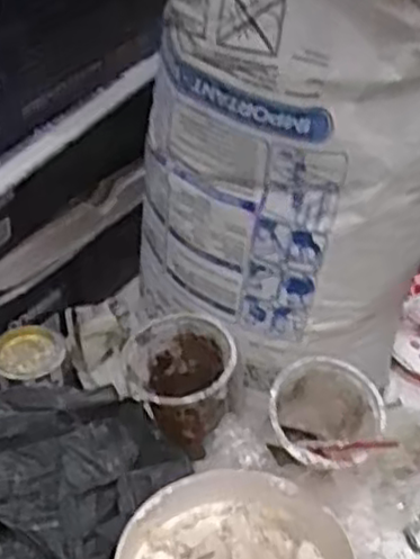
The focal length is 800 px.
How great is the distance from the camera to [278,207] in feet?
1.920

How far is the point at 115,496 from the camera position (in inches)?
25.58

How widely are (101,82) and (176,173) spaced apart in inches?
6.24

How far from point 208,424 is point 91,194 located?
0.298 meters

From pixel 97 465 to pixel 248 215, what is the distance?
0.786 feet

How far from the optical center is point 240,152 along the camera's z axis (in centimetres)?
56.6

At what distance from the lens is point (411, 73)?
0.519 metres

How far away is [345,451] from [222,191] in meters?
0.218

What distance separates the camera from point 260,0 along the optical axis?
50.6cm

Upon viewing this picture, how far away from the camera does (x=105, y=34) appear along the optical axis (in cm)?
70.7

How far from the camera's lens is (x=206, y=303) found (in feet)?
2.170

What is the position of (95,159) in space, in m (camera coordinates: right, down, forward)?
(-0.107, -0.112, 0.768)

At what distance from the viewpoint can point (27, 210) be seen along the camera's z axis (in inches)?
27.98

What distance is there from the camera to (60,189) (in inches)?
29.65

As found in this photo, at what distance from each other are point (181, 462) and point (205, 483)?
1.50 inches

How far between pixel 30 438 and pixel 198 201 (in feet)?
0.753

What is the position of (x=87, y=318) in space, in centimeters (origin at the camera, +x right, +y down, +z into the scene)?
(-11.7, 3.9, 77.7)

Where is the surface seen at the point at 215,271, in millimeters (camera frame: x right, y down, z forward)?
(5, -6, 640)
